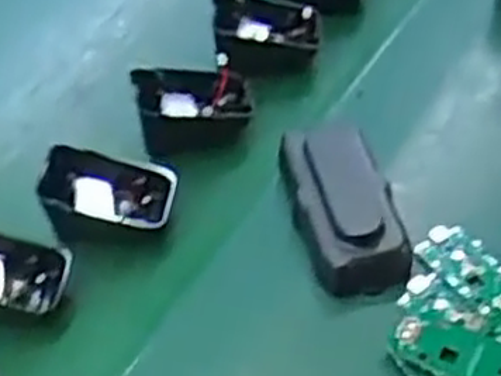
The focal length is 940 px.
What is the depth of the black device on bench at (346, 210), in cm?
50.4
